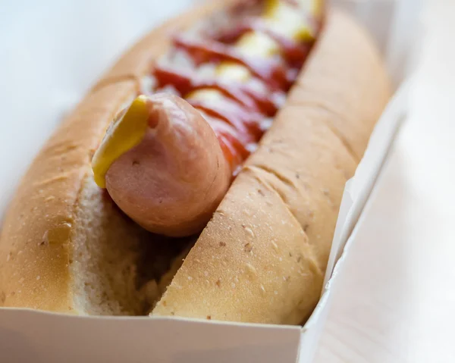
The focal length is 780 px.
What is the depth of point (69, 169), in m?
0.21
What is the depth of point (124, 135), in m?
0.17
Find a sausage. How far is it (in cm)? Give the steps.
Position in the image: (168, 168)
Edges: (167, 94), (170, 235)
Apparent size = √((170 − 167)² + (235 − 94)²) = 141 px
Actual size ≈ 3.2 cm
Depth = focal length × actual size ÷ apparent size = 780 × 3.2 ÷ 141 = 17.7 cm
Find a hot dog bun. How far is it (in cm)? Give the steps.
Position in the image: (288, 193)
Edges: (222, 318), (368, 36)
Apparent size = √((368 − 222)² + (318 − 36)²) = 318 px
Actual size ≈ 8.3 cm
Depth = focal length × actual size ÷ apparent size = 780 × 8.3 ÷ 318 = 20.4 cm
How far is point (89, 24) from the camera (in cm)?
29.1
